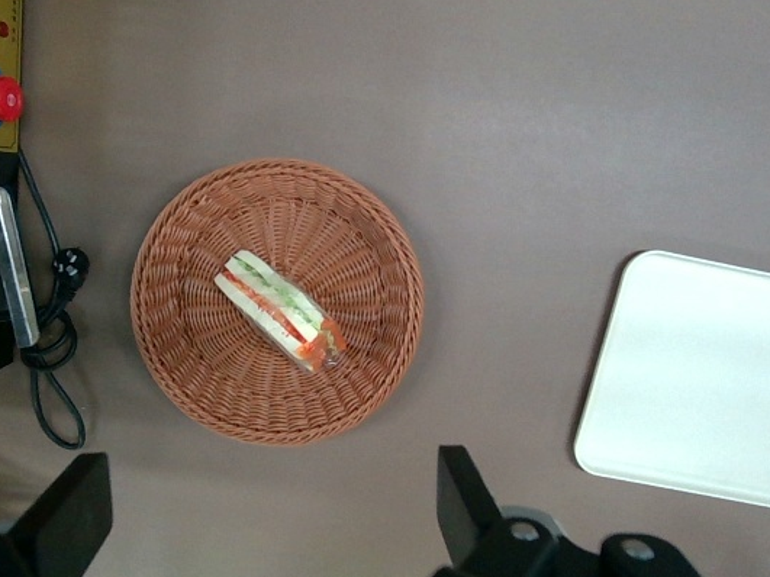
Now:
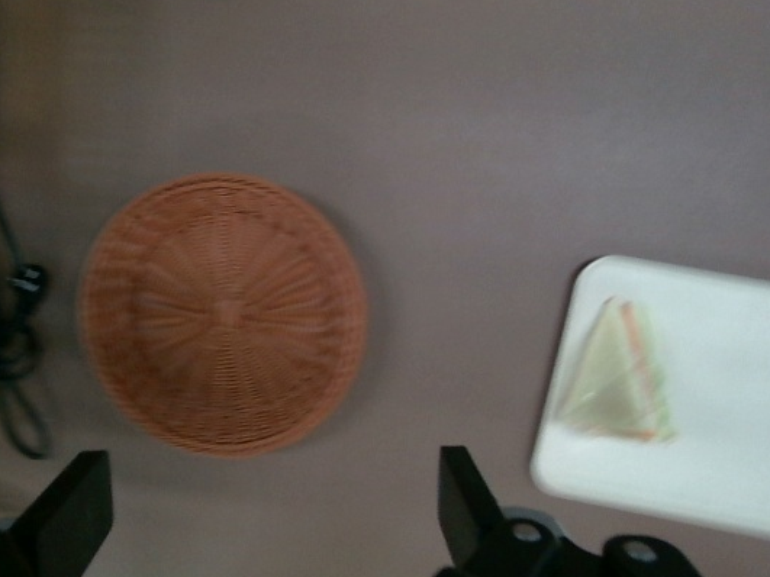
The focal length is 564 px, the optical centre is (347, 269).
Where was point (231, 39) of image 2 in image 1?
[290, 20]
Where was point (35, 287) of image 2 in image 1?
[74, 272]
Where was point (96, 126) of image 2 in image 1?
[143, 105]
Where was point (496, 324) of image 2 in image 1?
[544, 314]
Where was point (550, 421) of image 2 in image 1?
[592, 407]
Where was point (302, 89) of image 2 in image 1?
[362, 75]
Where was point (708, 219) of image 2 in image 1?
[747, 217]
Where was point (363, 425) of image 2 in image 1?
[410, 412]
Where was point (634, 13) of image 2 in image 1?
[691, 14]
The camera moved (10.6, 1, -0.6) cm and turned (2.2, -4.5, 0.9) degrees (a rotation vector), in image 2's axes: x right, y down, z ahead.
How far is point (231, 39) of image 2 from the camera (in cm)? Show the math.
In image 1: (290, 20)
Lens distortion: small
Corrected for the turn = (290, 20) rotated by (-2.2, 4.5, -0.9) degrees = (331, 47)
Shift in x = 331 − 231 = 100 px
Pixels from centre = 331 − 347 = -16 px
Depth = (focal length × move right − pixels from centre × move ahead) ÷ shift = (564 × 10.6 − (-16) × (-0.6)) ÷ 100 = (5978.4 − 9.6) ÷ 100 = 5968.8 ÷ 100 = 59.7 cm
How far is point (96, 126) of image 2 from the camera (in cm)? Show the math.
In image 1: (143, 105)
Lens distortion: small
Corrected for the turn = (143, 105) rotated by (-2.2, 4.5, -0.9) degrees = (191, 135)
Shift in x = 191 − 96 = 95 px
Pixels from centre = 191 − 347 = -156 px
Depth = (focal length × move right − pixels from centre × move ahead) ÷ shift = (564 × 10.6 − (-156) × (-0.6)) ÷ 95 = (5978.4 − 93.6) ÷ 95 = 5884.8 ÷ 95 = 61.9 cm
